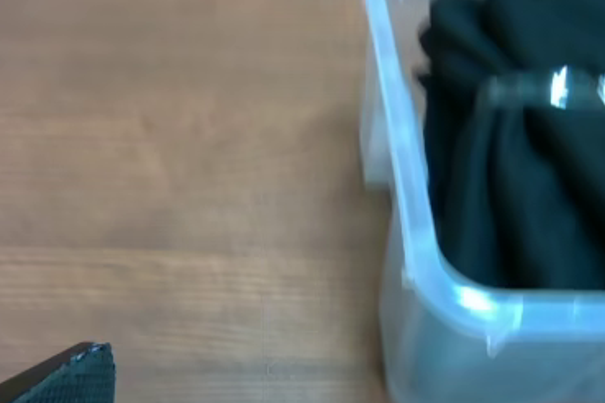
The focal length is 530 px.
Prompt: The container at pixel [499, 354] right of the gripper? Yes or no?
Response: Yes

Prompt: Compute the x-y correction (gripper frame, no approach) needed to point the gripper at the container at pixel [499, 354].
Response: 2.0in to the right and 3.1in down

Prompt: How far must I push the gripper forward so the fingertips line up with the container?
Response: About 3.4in

